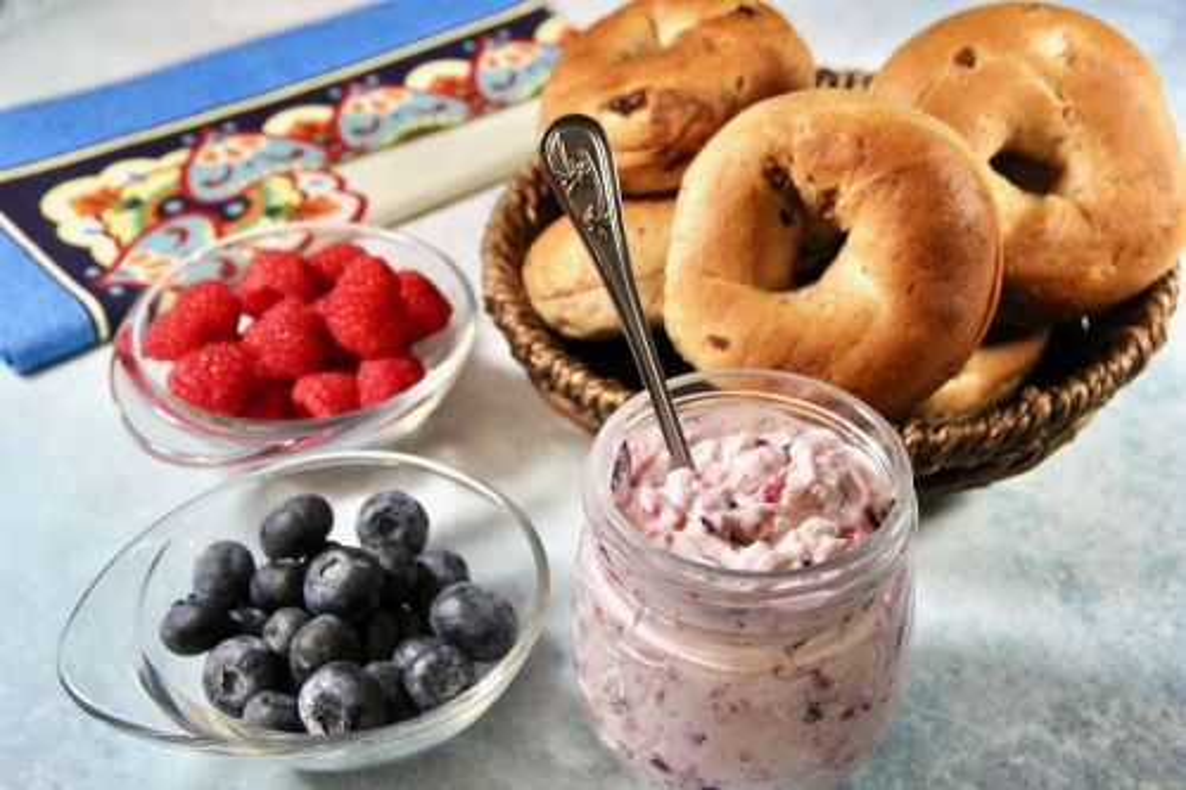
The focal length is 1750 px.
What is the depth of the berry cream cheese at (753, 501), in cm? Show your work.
Edge pixels: (613, 489), (894, 500)
Physical size ≈ 6.1 cm
Apparent size = √((894 − 613)² + (500 − 489)²) = 281 px
Distance = focal length × physical size / apparent size = 1750 × 6.1 / 281 = 38.0 cm
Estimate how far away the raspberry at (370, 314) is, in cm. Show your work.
Edge pixels: (365, 255), (365, 359)
Physical size ≈ 3.0 cm
Apparent size = 359 − 255 = 104 px
Distance = focal length × physical size / apparent size = 1750 × 3.0 / 104 = 50.5 cm
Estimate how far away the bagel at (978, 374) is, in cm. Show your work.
Edge pixels: (942, 421), (1042, 328)
Physical size ≈ 3.6 cm
Apparent size = √((1042 − 942)² + (421 − 328)²) = 137 px
Distance = focal length × physical size / apparent size = 1750 × 3.6 / 137 = 46.0 cm
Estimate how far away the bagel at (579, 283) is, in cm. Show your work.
Edge pixels: (521, 268), (665, 268)
Physical size ≈ 3.9 cm
Apparent size = 665 − 521 = 144 px
Distance = focal length × physical size / apparent size = 1750 × 3.9 / 144 = 47.4 cm
